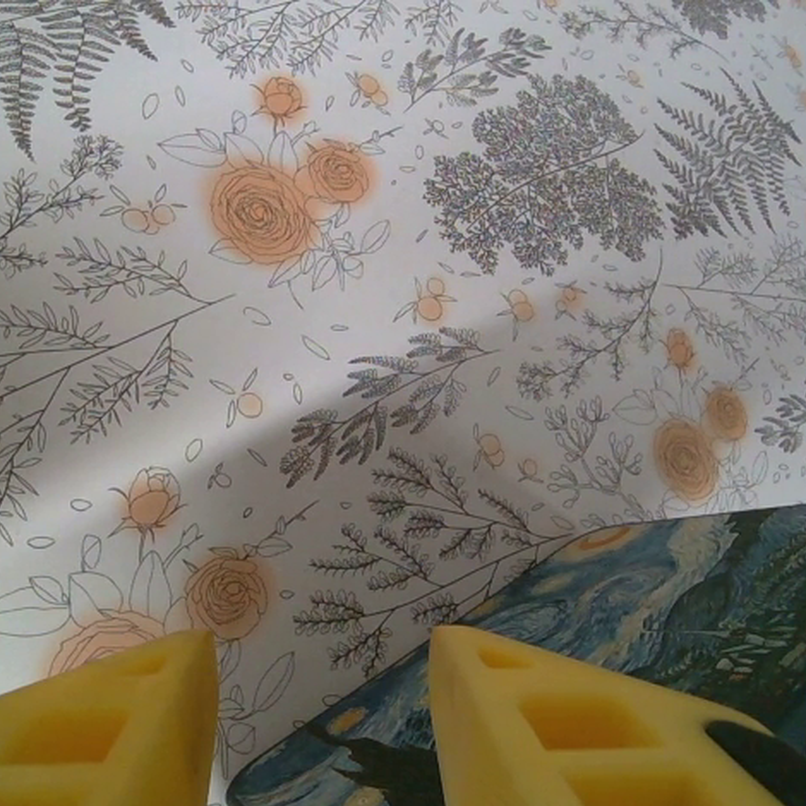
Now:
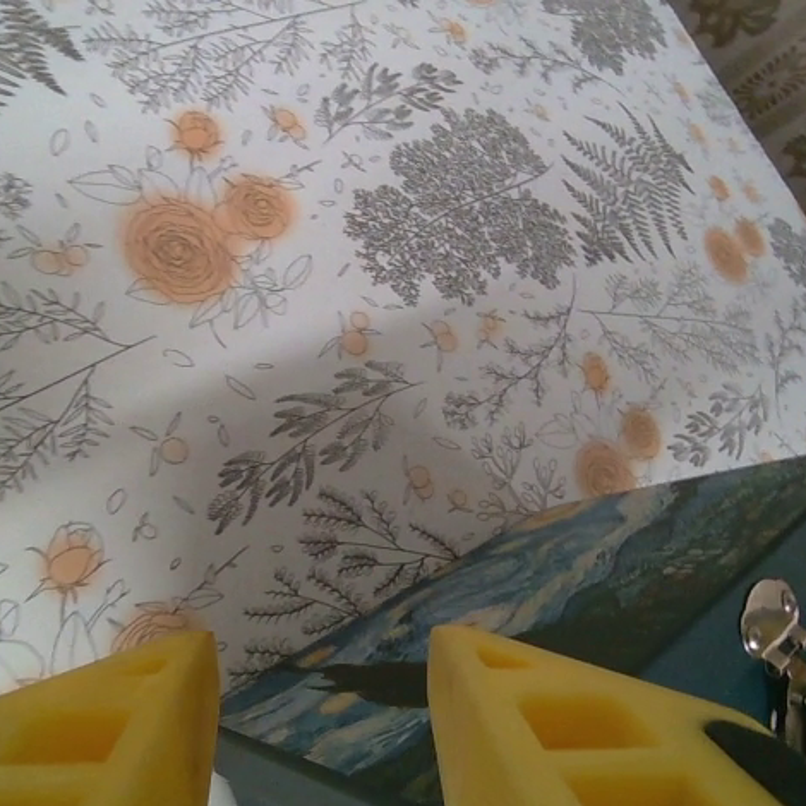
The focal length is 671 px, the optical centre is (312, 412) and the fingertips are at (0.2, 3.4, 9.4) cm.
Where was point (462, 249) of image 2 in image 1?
[543, 218]
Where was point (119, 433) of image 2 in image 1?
[198, 385]
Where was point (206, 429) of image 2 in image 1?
[281, 386]
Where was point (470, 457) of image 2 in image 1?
[543, 427]
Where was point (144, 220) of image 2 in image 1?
[228, 182]
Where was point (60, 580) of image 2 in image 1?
[140, 520]
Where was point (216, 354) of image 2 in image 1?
[293, 313]
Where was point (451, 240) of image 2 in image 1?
[533, 209]
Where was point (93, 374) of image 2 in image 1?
[175, 328]
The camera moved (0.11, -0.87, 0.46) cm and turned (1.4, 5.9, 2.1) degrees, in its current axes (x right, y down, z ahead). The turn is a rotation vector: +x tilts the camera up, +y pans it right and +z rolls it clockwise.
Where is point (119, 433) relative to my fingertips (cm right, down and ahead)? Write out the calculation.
Match in image 1: (198, 385)
Lens distortion: small
Corrected for the turn = (198, 385) rotated by (-1.4, -5.9, -2.1) degrees = (125, 407)
Disparity in y = 407 − 433 = -26 px
Pixels from centre = 407 − 412 = -5 px
Depth = (focal length × move down − pixels from centre × move ahead) ÷ disparity = (671 × (-0.87) − (-5) × 0.46) ÷ (-26) = (-583.77 − (-2.3)) ÷ (-26) = -581.47 ÷ (-26) = 22.4 cm
Right of the camera = (x − centre x) × depth ÷ focal length = (119 − 312) × 22.4 ÷ 671 = -6.4 cm
Down from the camera = (y − centre y) × depth ÷ focal length = (433 − 412) × 22.4 ÷ 671 = 0.7 cm
From the fingertips = (right, down, depth) − fingertips = (-6.4, 0.7, 22.4) − (0.2, 3.4, 9.4) = (-6.6, -2.7, 13.0) cm
Between the fingers? no
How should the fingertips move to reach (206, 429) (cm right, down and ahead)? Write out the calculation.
Match in image 1: (281, 386)
Lens distortion: small
Corrected for the turn = (281, 386) rotated by (-1.4, -5.9, -2.1) degrees = (211, 405)
Disparity in y = 405 − 429 = -24 px
Pixels from centre = 405 − 412 = -7 px
Depth = (focal length × move down − pixels from centre × move ahead) ÷ disparity = (671 × (-0.87) − (-7) × 0.46) ÷ (-24) = (-583.77 − (-3.22)) ÷ (-24) = -580.55 ÷ (-24) = 24.2 cm
Right of the camera = (x − centre x) × depth ÷ focal length = (206 − 312) × 24.2 ÷ 671 = -3.8 cm
Down from the camera = (y − centre y) × depth ÷ focal length = (429 − 412) × 24.2 ÷ 671 = 0.6 cm
From the fingertips = (right, down, depth) − fingertips = (-3.8, 0.6, 24.2) − (0.2, 3.4, 9.4) = (-4.0, -2.8, 14.8) cm
Between the fingers? no
